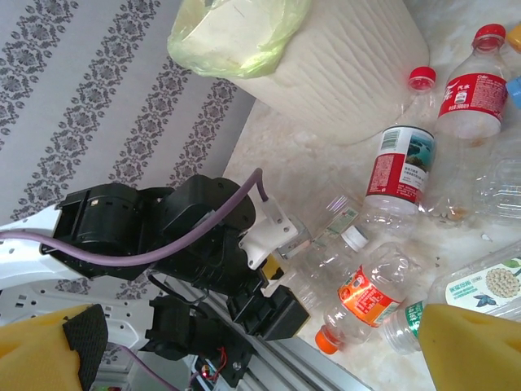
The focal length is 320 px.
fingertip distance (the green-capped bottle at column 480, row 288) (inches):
10
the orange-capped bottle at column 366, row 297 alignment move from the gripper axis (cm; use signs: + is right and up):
11, -17
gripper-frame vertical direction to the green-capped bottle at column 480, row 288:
down
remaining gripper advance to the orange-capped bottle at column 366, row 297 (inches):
8
